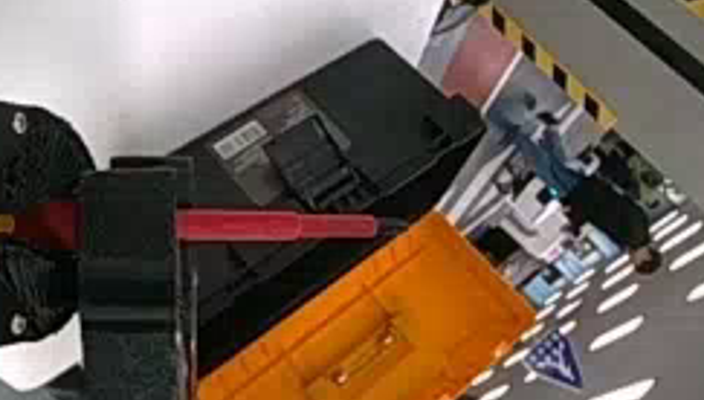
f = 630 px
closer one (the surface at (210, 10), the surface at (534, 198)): The surface at (210, 10).
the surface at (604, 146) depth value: 26 feet.
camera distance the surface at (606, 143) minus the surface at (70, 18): 25 feet.
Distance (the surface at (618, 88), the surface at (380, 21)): 8 feet.
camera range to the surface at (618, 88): 9 feet.
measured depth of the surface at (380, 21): 2 feet.
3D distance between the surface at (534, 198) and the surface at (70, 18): 29 feet.
